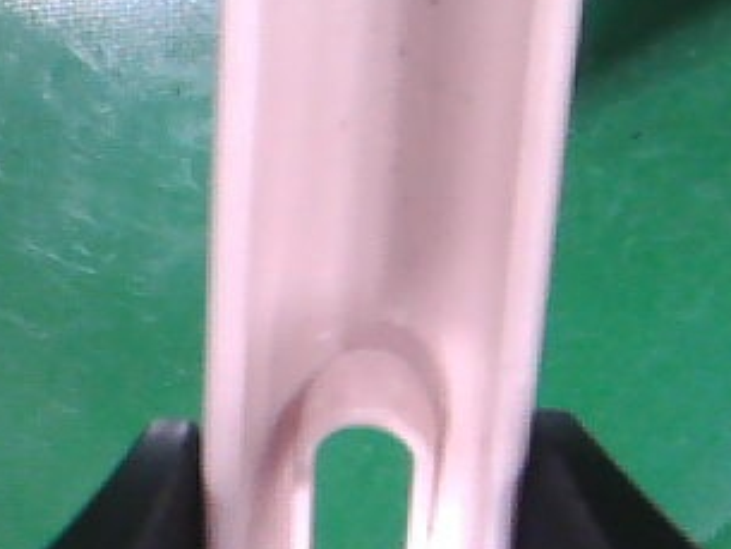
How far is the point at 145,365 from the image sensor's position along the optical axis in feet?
0.757

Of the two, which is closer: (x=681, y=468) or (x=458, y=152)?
(x=458, y=152)

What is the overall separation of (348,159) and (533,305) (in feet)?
0.081

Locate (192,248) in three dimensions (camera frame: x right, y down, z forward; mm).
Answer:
(-31, -5, 213)

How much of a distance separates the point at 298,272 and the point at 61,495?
0.156m

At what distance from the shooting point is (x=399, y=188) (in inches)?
4.87

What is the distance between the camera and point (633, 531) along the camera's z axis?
9.5cm

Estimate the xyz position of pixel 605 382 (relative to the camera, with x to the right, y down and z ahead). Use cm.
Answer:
(4.4, 2.0, 22.1)

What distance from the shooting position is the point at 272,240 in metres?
0.117

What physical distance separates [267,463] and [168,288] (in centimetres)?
9.6

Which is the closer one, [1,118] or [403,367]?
[403,367]

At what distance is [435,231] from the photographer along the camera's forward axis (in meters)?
0.122

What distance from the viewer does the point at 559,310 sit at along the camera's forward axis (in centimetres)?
21.0

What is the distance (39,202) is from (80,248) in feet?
0.037

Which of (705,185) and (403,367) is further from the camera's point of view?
(705,185)

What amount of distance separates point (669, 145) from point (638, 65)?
1.5 centimetres

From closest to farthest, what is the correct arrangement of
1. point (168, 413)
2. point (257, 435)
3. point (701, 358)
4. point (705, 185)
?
point (257, 435)
point (705, 185)
point (701, 358)
point (168, 413)

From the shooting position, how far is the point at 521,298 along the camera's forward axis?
115 mm

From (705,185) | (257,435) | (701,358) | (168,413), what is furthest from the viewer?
(168,413)

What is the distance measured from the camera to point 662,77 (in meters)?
0.183

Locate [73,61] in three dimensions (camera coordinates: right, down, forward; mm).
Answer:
(-48, -35, 192)

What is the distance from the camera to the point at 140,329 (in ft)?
0.739
